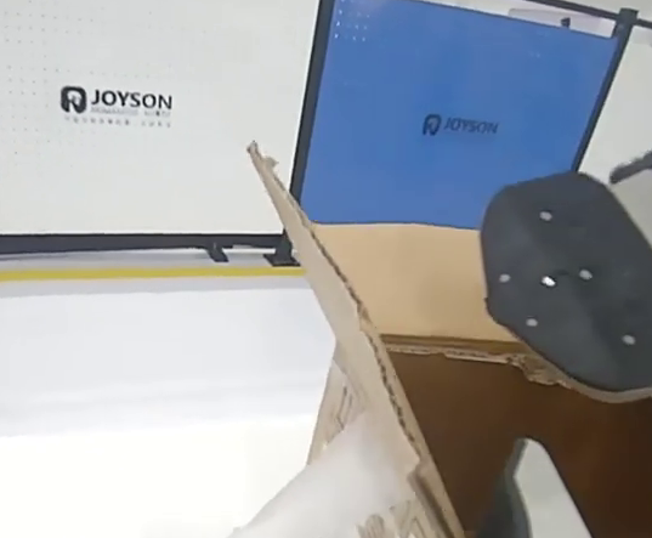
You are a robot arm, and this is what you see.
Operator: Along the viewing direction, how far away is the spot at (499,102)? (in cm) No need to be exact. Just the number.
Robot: 302
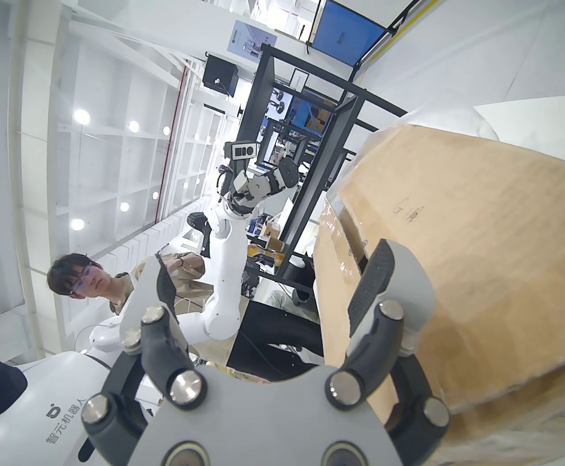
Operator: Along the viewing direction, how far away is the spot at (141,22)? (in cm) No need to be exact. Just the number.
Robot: 242
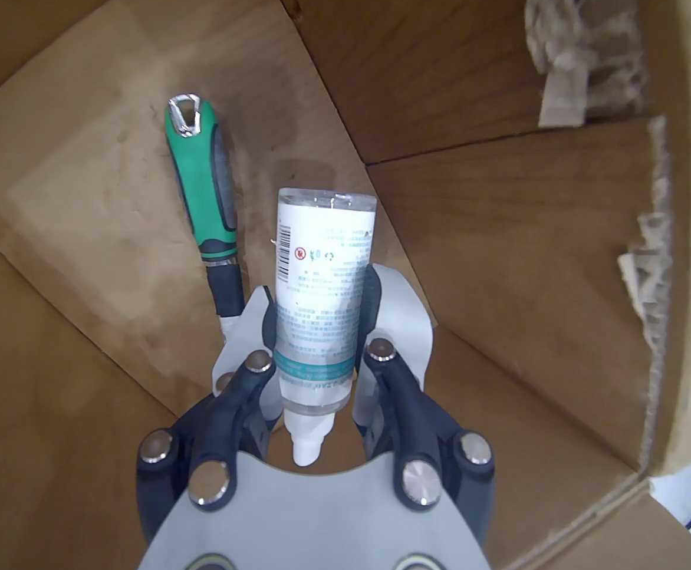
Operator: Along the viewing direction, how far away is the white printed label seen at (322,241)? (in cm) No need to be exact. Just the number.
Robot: 11
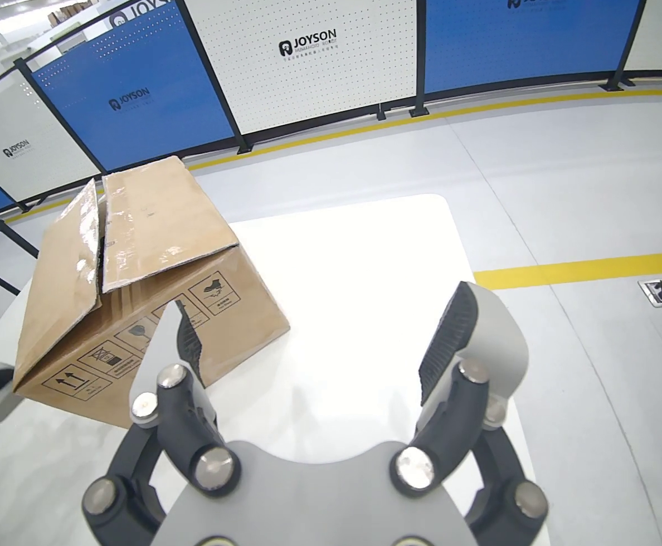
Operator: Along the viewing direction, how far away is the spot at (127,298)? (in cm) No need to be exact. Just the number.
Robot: 25
